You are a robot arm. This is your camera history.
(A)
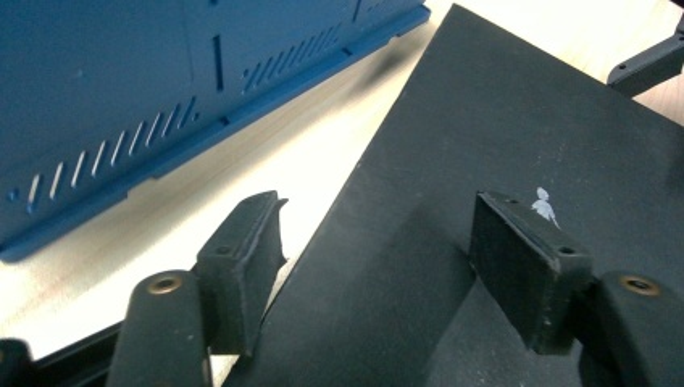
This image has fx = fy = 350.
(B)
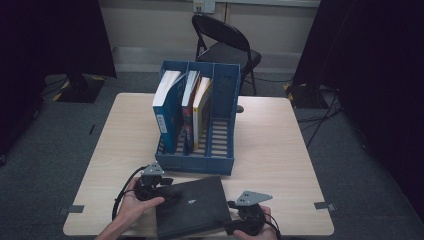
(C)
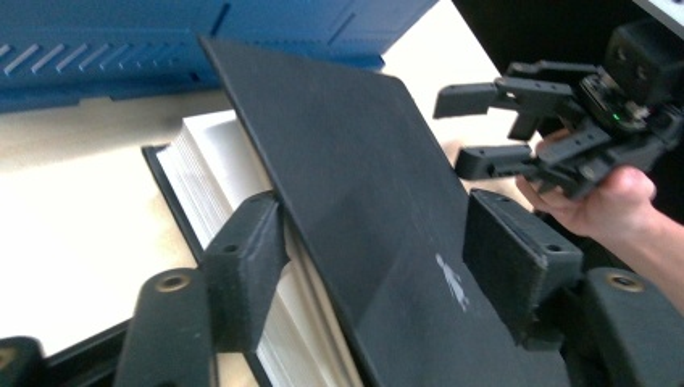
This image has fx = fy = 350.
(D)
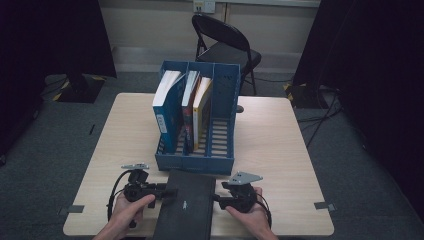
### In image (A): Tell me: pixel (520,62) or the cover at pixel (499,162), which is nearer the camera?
The cover at pixel (499,162), it seems.

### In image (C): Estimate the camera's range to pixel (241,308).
It's about 6.5 centimeters away.

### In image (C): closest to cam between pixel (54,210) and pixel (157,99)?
pixel (54,210)

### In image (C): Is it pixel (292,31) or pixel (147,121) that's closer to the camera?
Pixel (147,121) is closer to the camera.

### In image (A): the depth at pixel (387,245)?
9.0 centimeters.

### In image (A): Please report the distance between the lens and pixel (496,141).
12.9 centimeters or so.

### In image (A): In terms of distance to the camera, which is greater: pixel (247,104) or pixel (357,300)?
I'd go with pixel (247,104).

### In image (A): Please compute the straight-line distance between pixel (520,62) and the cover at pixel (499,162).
Around 7.4 centimeters.

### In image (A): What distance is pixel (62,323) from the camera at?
Roughly 10.4 centimeters.

